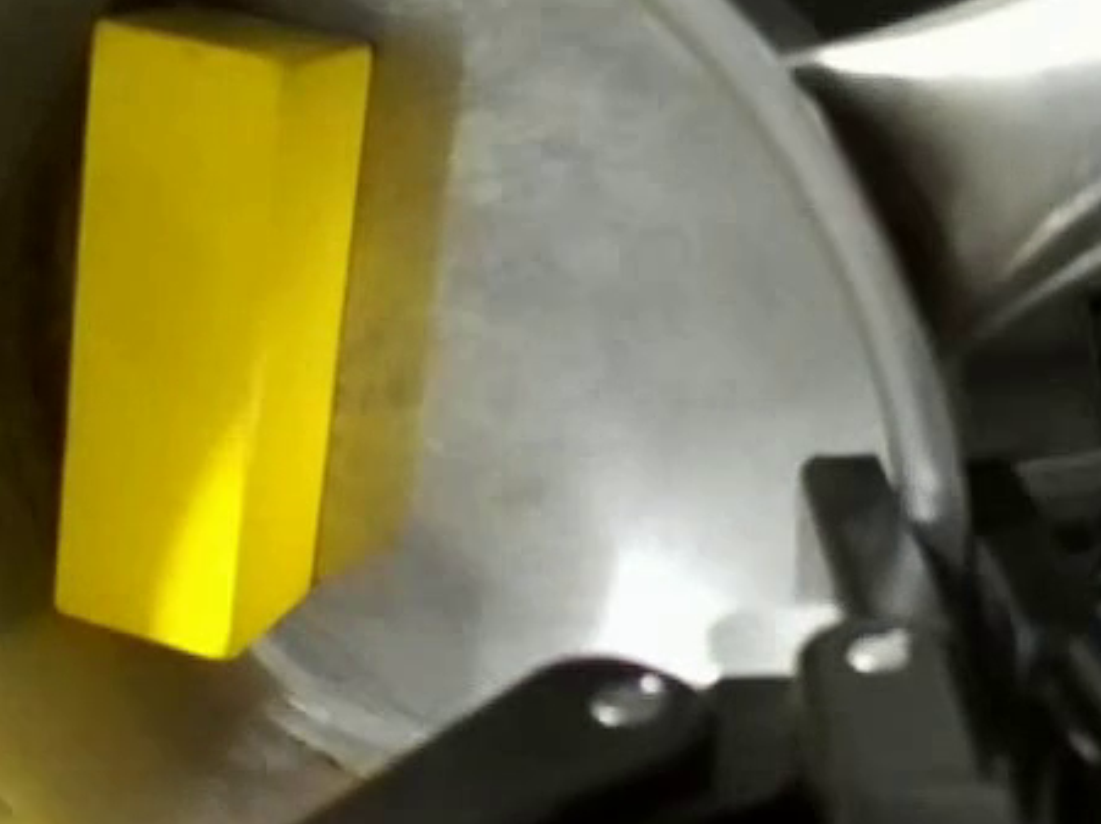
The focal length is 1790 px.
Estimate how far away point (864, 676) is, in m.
0.12
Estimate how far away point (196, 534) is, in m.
0.23
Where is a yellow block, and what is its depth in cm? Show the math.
Pixel: (204, 336)
Opposite edges: (173, 648), (235, 23)
Apparent size = √((235 - 173)² + (648 - 23)²) = 628 px
Real size ≈ 8.2 cm
Distance from the camera = focal length · real size / apparent size = 1790 · 8.2 / 628 = 23.4 cm
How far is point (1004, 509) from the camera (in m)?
0.15
